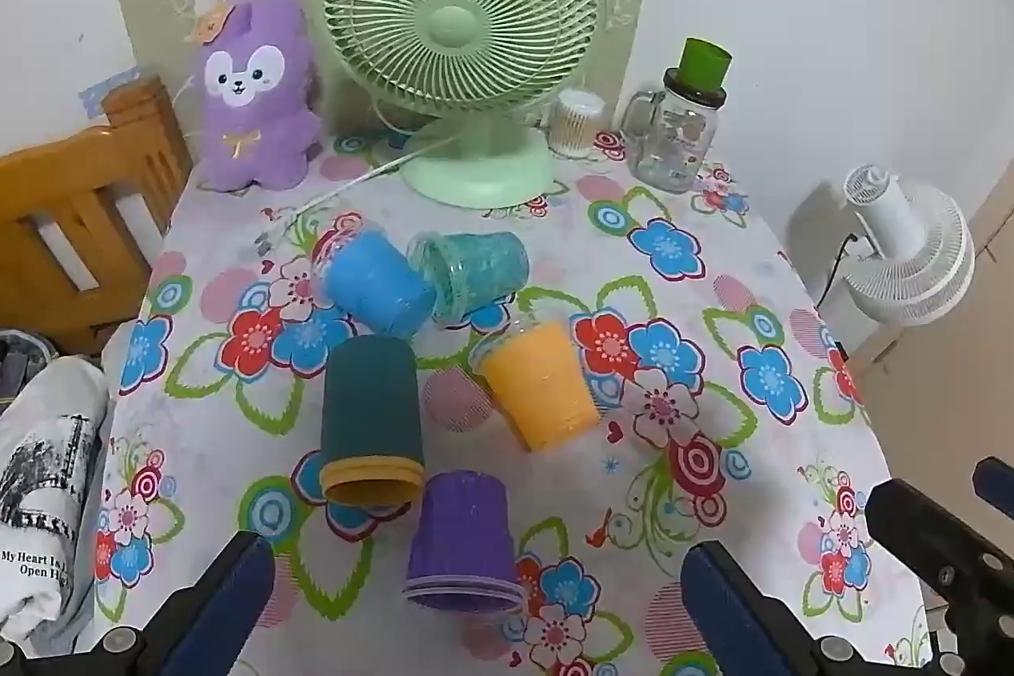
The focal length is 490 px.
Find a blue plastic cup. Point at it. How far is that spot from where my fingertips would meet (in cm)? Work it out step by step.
Where the fingertips would meet: pixel (473, 522), depth ~ 13.1 cm
Blue plastic cup: pixel (365, 276), depth ~ 35.3 cm
Ahead = object depth - fingertip depth = 35.3 - 13.1 = 22.2 cm
Right of the fingertips ~ -8.1 cm
Down from the fingertips ~ -12.3 cm
Distance = sqrt(ahead**2 + right**2 + down**2) = sqrt(22.2**2 + (-8.1)**2 + (-12.3)**2) = 26.6 cm
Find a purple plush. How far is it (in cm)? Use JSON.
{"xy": [253, 74], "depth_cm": 37.8}
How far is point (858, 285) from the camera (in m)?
0.64
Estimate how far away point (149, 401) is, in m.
0.35
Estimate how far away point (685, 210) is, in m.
0.51
